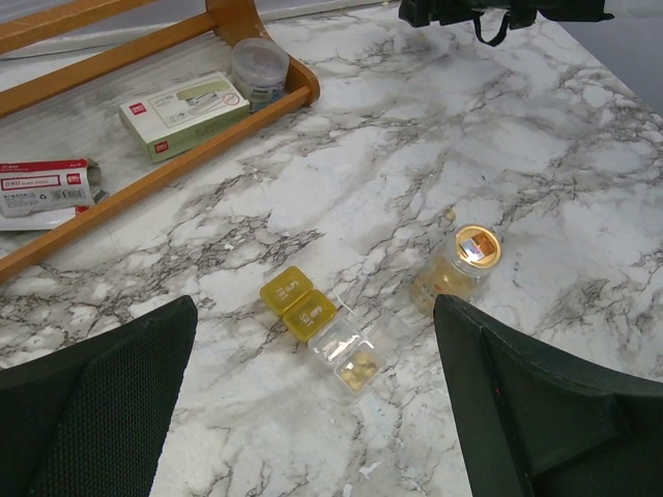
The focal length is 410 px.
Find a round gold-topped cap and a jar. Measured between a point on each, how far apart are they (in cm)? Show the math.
Round gold-topped cap: pixel (478, 243), depth ≈ 30.5 cm
Jar: pixel (459, 264), depth ≈ 30.5 cm
Offset in the image plane ≈ 2.1 cm
Depth offset = 30.5 - 30.5 = 0.0 cm
Straight-line distance = √(offset in the image plane² + depth offset²) = √(2.1² + 0.0²) = 2.1 cm
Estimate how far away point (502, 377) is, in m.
0.092
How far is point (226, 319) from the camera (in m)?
0.344
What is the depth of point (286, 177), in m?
0.426
